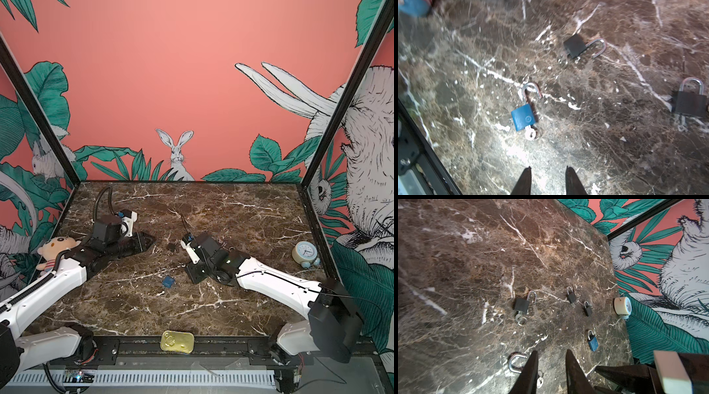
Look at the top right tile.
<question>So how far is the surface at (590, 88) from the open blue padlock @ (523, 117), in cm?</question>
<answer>About 12.1 cm.</answer>
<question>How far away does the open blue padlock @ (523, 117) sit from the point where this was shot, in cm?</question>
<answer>About 20.6 cm.</answer>
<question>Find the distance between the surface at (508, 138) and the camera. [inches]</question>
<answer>The camera is 8.6 in from the surface at (508, 138).</answer>
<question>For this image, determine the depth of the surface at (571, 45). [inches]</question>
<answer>Close to 8.6 in.</answer>
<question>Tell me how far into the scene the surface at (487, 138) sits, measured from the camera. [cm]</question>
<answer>It's roughly 22.6 cm from the lens.</answer>
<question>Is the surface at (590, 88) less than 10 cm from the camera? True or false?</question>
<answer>False</answer>
